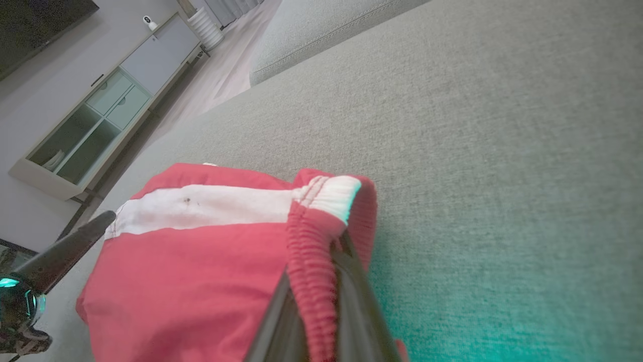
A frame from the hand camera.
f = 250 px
Operator: is the spot at pixel x=488, y=176 more distant from the lens than the spot at pixel x=343, y=166
Yes or no?
Robot: No.
Operator: Which sits further from the lens, the spot at pixel x=224, y=84 or the spot at pixel x=152, y=49?
Robot: spot at pixel x=152, y=49
Operator: What's the depth to the spot at pixel x=442, y=270 (centimeters)? Just the number.
Robot: 9
Operator: Depth-wise, which is further back, the spot at pixel x=348, y=148 or the spot at pixel x=503, y=338?
Robot: spot at pixel x=348, y=148
Operator: In the actual world, the spot at pixel x=503, y=338 is how far from the spot at pixel x=343, y=166 (centimeters)? Just the number.
Robot: 11
